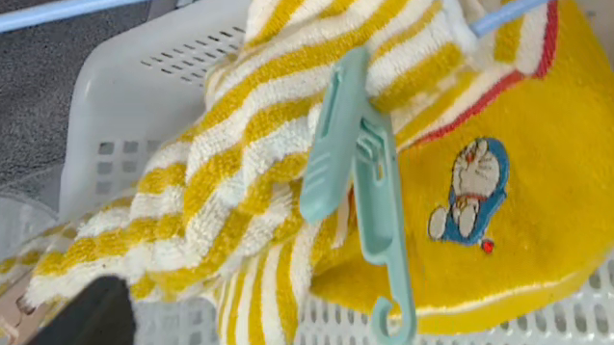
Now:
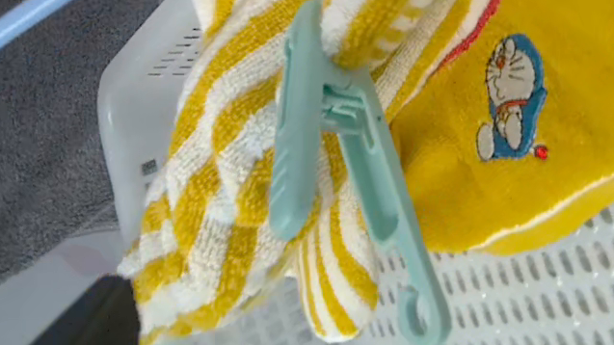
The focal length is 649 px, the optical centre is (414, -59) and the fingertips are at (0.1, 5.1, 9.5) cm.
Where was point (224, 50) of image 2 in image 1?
[274, 62]
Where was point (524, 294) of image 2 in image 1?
out of view
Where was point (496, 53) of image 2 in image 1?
[468, 148]
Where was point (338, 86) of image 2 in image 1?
[369, 122]
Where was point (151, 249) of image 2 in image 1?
[144, 208]
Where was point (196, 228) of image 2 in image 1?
[203, 200]
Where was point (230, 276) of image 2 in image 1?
[217, 250]
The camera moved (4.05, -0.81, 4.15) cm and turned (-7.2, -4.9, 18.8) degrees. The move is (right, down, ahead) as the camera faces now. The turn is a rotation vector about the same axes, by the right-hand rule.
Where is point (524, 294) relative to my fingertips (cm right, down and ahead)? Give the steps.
In image 1: out of view, so can't triangulate
Depth: about 29.8 cm
Right of the camera: about 5.1 cm
Down from the camera: about 15.2 cm
Offset = (right, down, depth) - fingertips = (5.1, 15.2, 29.8) - (0.1, 5.1, 9.5) = (5.0, 10.1, 20.3) cm
Between the fingers? no
